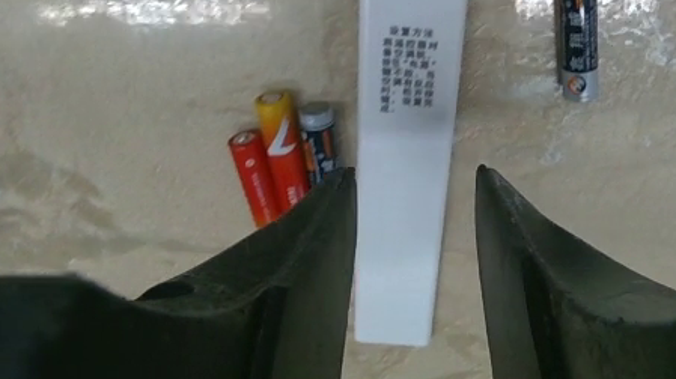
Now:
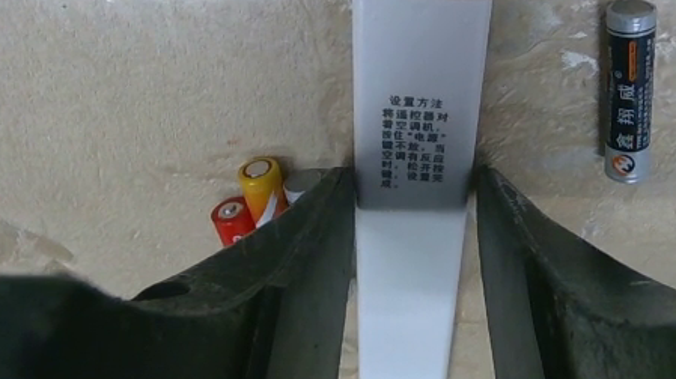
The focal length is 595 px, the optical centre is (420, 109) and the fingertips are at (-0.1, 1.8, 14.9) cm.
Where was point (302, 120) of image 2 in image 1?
[308, 55]
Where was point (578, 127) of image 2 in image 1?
[539, 58]
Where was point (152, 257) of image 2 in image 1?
[171, 192]
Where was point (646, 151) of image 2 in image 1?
[595, 73]
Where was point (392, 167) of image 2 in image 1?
[390, 93]
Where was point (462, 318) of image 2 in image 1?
[447, 246]
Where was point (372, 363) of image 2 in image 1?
[367, 298]
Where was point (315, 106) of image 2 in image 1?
[319, 42]
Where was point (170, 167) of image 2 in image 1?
[192, 102]
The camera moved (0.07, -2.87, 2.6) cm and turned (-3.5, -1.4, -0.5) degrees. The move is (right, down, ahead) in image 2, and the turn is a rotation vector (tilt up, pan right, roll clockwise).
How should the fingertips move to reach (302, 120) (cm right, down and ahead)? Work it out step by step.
Match in image 1: (308, 55)
Lens distortion: small
With the camera's turn undone = (308, 55) rotated by (3.5, 1.4, 0.5) degrees = (323, 17)
Shift in y = 17 − 120 = -103 px
Pixels from centre = 17 − 109 = -92 px
Depth = (focal length × move down − pixels from centre × move ahead) ÷ shift = (595 × (-2.87) − (-92) × 2.6) ÷ (-103) = (-1707.65 − (-239.2)) ÷ (-103) = -1468.45 ÷ (-103) = 14.3 cm
Right of the camera = (x − centre x) × depth ÷ focal length = (302 − 420) × 14.3 ÷ 595 = -2.8 cm
Down from the camera = (y − centre y) × depth ÷ focal length = (120 − 109) × 14.3 ÷ 595 = 0.3 cm
Offset = (right, down, depth) − fingertips = (-2.8, 0.3, 14.3) − (-0.1, 1.8, 14.9) = (-2.7, -1.5, -0.6) cm
Would closing now pinch that exact spot? maybe
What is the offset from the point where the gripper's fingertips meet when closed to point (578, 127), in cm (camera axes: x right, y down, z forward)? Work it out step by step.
Match in image 1: (539, 58)
Lens distortion: small
With the camera's turn undone = (539, 58) rotated by (3.5, 1.4, 0.5) degrees = (556, 22)
Shift in y = 22 − 127 = -105 px
Pixels from centre = 22 − 109 = -87 px
Depth = (focal length × move down − pixels from centre × move ahead) ÷ shift = (595 × (-2.87) − (-87) × 2.6) ÷ (-105) = (-1707.65 − (-226.2)) ÷ (-105) = -1481.45 ÷ (-105) = 14.1 cm
Right of the camera = (x − centre x) × depth ÷ focal length = (578 − 420) × 14.1 ÷ 595 = 3.7 cm
Down from the camera = (y − centre y) × depth ÷ focal length = (127 − 109) × 14.1 ÷ 595 = 0.4 cm
Offset = (right, down, depth) − fingertips = (3.7, 0.4, 14.1) − (-0.1, 1.8, 14.9) = (3.8, -1.4, -0.8) cm
Would closing now pinch that exact spot? maybe
